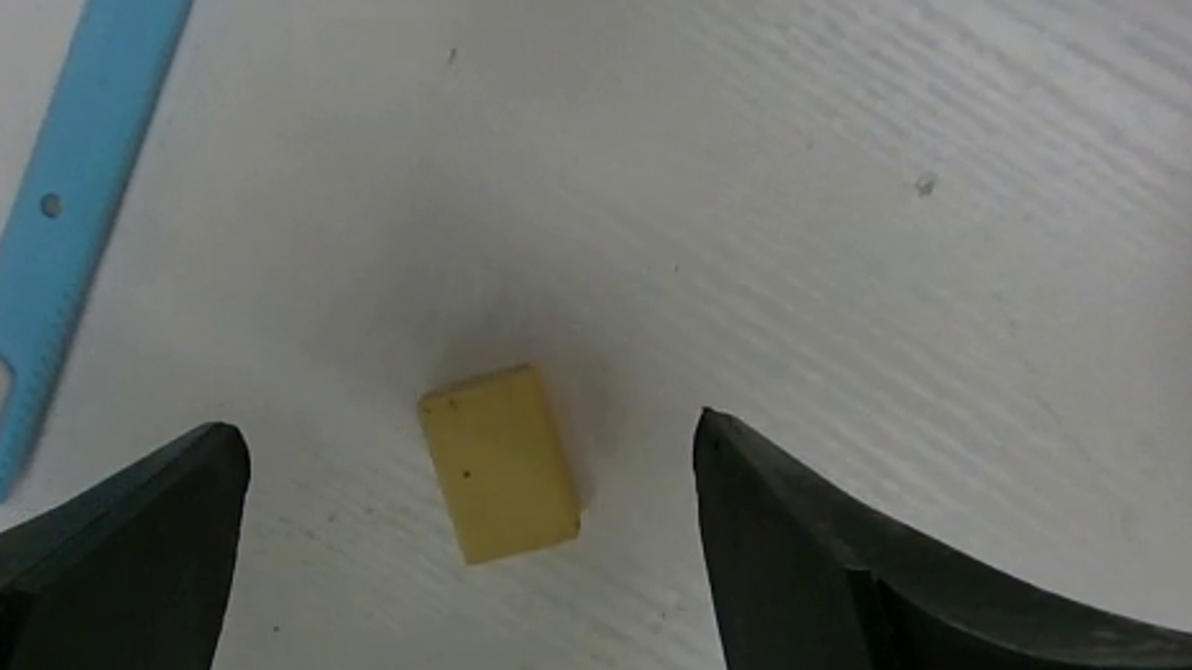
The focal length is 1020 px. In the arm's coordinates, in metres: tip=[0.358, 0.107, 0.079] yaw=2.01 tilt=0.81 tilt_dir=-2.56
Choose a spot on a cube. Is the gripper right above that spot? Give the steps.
Cube: at (500, 464)
Where the gripper would land: (505, 404)
Offset right in the picture ≈ -0.001 m
Offset up in the picture ≈ -0.011 m
Picture right, in the arm's axes = (cos(yaw), sin(yaw)) = (cos(2.01), sin(2.01)) = (-0.425, 0.905)
Picture up, in the arm's axes = (-sin(yaw), cos(yaw)) = (-0.905, -0.425)
Move = offset right × picture right + offset up × picture up = -0.001 × (-0.425, 0.905) + (-0.011) × (-0.905, -0.425) = (0.010, 0.004) m
Target = tip + move = (0.358, 0.107) + (0.010, 0.004) = (0.368, 0.111) m
Length of the move = √(0.010² + 0.004²) = 0.011 m
Lined up (within 0.02 m)? 0.011 < 0.02, so yes
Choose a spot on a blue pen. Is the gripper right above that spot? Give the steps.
Blue pen: at (65, 241)
Where the gripper would land: (505, 404)
Offset right in the picture ≈ -0.086 m
Offset up in the picture ≈ 0.031 m
Picture right, in the arm's axes = (cos(yaw), sin(yaw)) = (cos(2.01), sin(2.01)) = (-0.425, 0.905)
Picture up, in the arm's axes = (-sin(yaw), cos(yaw)) = (-0.905, -0.425)
Move = offset right × picture right + offset up × picture up = -0.086 × (-0.425, 0.905) + 0.031 × (-0.905, -0.425) = (0.008, -0.091) m
Target = tip + move = (0.358, 0.107) + (0.008, -0.091) = (0.366, 0.016) m
Length of the move = √(0.008² + (-0.091)²) = 0.091 m
Lined up (within 0.02 m)? 0.091 ≥ 0.02, so no
